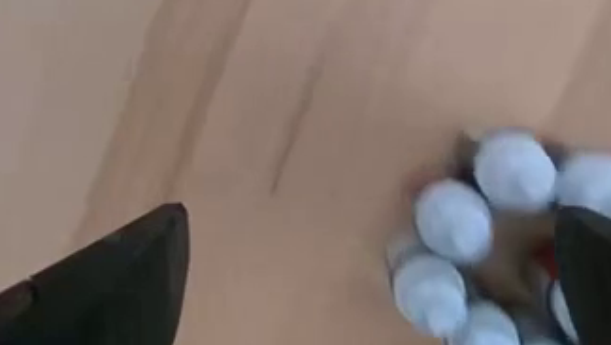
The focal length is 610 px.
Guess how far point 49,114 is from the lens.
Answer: around 7.1in
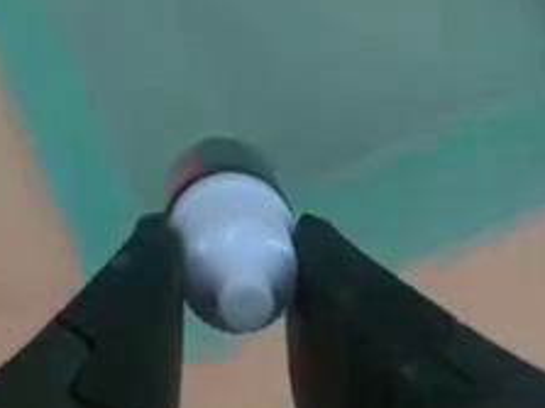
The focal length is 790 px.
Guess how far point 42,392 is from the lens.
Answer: around 2.4in
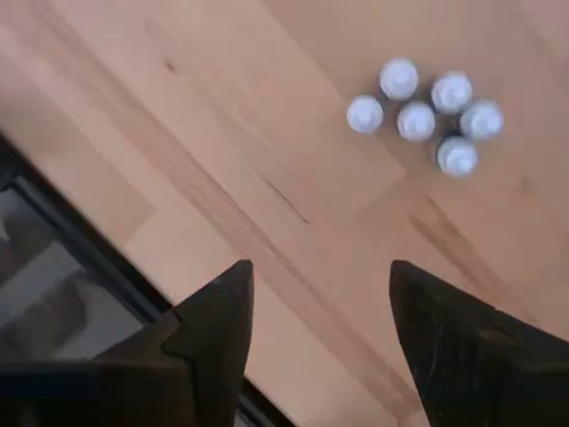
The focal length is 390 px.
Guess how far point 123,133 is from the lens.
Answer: around 9.8in
